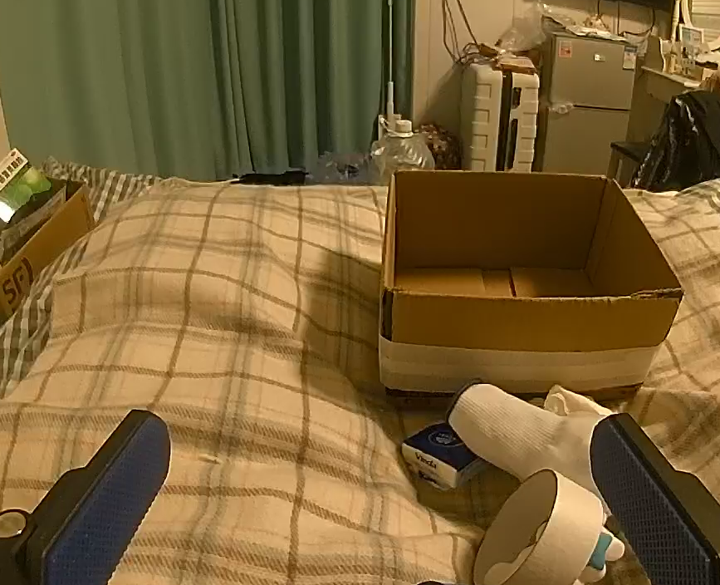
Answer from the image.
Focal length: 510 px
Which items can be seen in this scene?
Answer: The scene includes cardboard boxes, a white sock, a tissue pack, a roll of tape, a suitcase, a small refrigerator and a curtain.
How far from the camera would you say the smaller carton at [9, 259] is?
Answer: 478 mm
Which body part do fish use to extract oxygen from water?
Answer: Fish use their gills to extract oxygen from water.
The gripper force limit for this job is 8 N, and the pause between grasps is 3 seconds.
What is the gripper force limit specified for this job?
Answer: The gripper force limit is 8 N.
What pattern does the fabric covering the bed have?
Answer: A plaid pattern
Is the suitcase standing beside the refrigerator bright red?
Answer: No, the suitcase is white.
